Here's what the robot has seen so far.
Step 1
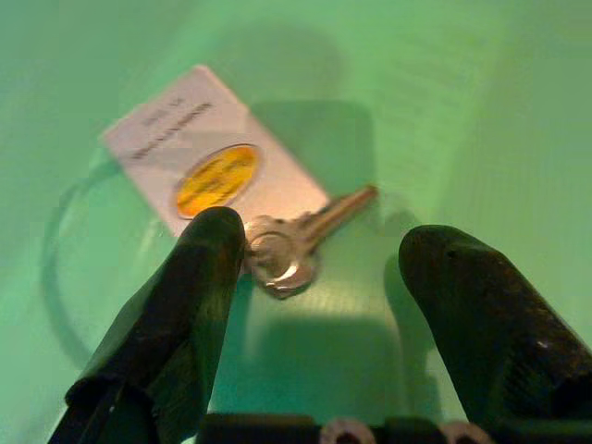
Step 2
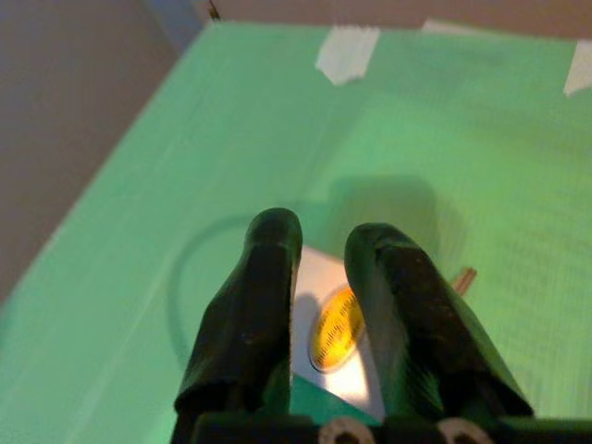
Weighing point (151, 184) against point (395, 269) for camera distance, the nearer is point (395, 269).
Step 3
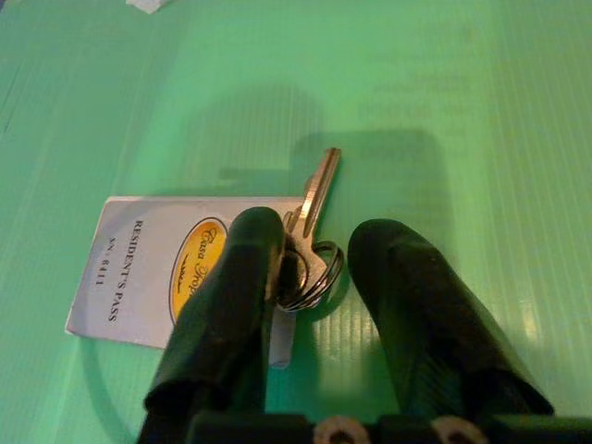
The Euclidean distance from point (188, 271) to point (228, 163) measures 4.6 centimetres.
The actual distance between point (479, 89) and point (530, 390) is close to 10.0 centimetres.
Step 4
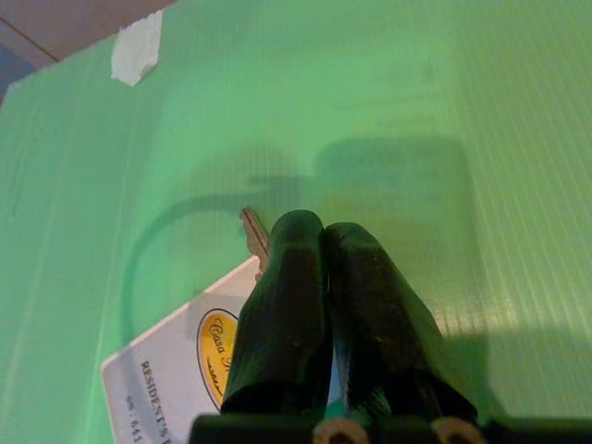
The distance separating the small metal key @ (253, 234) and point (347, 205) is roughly 3.5 centimetres.
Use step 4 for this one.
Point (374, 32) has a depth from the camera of 14.9 centimetres.
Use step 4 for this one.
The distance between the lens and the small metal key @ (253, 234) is 13.3 centimetres.
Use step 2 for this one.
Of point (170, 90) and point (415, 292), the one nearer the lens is point (415, 292).
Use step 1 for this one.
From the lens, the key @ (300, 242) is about 11.3 centimetres away.
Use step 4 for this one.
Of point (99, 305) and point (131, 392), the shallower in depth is point (131, 392).
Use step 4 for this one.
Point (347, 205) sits 12.9 centimetres from the camera.
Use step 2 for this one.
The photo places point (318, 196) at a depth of 17.1 centimetres.
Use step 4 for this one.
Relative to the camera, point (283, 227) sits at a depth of 8.8 centimetres.
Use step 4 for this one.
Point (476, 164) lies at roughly 12.1 centimetres from the camera.
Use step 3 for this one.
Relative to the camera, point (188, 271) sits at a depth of 11.7 centimetres.
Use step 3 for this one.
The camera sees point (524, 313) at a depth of 10.0 centimetres.
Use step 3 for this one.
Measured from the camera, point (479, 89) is 12.7 centimetres away.
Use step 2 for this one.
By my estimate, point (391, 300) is 6.9 centimetres from the camera.
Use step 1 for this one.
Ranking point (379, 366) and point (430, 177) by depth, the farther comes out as point (430, 177).
